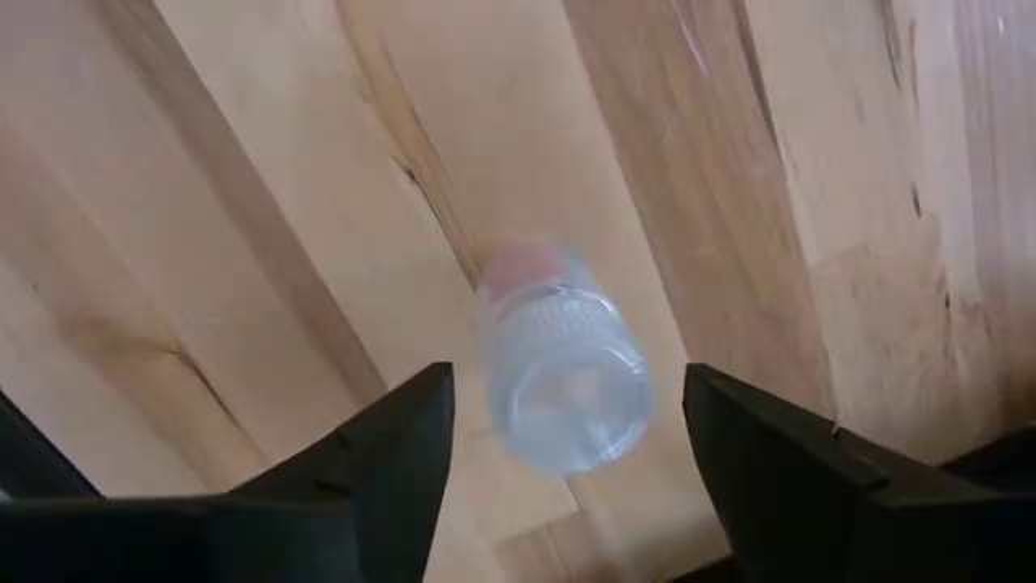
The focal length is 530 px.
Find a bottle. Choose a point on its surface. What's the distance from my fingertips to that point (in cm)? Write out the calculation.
Where the fingertips would meet: at (577, 382), depth ~ 10.9 cm
Bottle: at (570, 394), depth ~ 9.3 cm
Ahead = object depth - fingertip depth = 9.3 - 10.9 = -1.6 cm
Right of the fingertips ~ -0.3 cm
Down from the fingertips ~ 0.0 cm
Straight-line distance = sqrt(ahead**2 + right**2 + down**2) = sqrt((-1.6)**2 + (-0.3)**2 + 0.0**2) = 1.6 cm
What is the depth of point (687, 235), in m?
0.153
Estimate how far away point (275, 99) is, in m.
0.131
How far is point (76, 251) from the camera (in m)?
0.139
